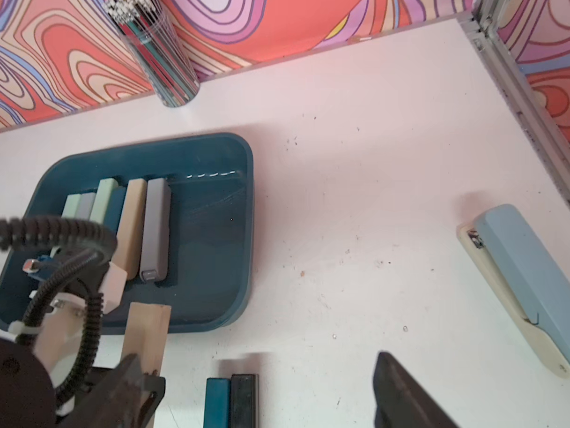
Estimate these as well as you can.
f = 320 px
Let me know the depth of the surface at (21, 60). (Unit: cm)
55.6
I'd like the distance from the camera to the surface at (430, 390). (Unit: cm)
34.4
Tell me how far into the scene the surface at (563, 340) sits, measured from the camera. (Unit: cm)
30.1
Find which of the surface at (364, 167) and the surface at (403, 285) lies farther from the camera.
surface at (364, 167)
